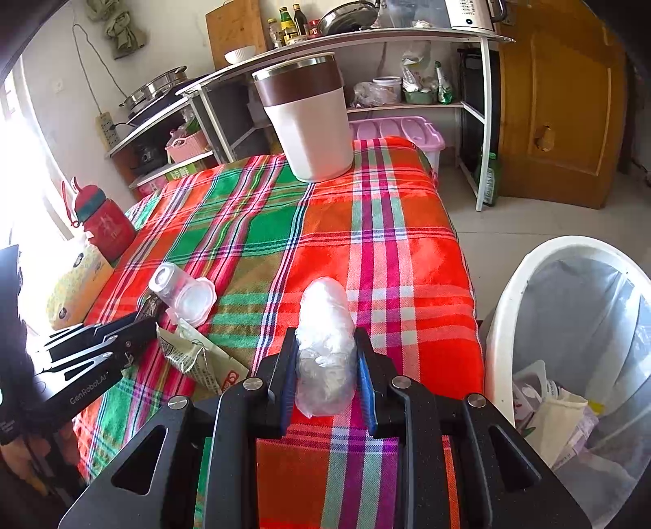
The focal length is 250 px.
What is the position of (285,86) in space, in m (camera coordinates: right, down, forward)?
(-0.034, -0.170, 0.180)

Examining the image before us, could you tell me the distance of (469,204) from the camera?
3.009ft

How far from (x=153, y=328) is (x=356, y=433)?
0.17 m

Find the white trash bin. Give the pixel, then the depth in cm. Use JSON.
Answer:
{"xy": [509, 309], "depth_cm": 11.6}

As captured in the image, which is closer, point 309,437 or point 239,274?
point 309,437

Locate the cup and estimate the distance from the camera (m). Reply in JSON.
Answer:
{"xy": [185, 293], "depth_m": 0.164}

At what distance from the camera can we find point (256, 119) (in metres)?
1.00

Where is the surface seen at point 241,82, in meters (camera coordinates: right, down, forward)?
(-0.403, -0.937, 0.916)

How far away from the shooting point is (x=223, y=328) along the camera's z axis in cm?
16.0

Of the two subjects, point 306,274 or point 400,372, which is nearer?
point 400,372

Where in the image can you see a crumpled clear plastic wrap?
[326,326]

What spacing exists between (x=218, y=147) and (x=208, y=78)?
29.9cm

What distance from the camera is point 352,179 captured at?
24.3 centimetres

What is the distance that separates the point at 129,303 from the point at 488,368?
314mm

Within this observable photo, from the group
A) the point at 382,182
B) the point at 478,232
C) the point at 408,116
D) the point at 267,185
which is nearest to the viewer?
the point at 382,182

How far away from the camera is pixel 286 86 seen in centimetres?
17.9

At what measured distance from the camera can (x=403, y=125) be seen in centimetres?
82.3

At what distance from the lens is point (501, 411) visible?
0.277 ft

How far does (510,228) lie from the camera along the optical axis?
0.79 metres

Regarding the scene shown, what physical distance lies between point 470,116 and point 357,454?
118.7cm
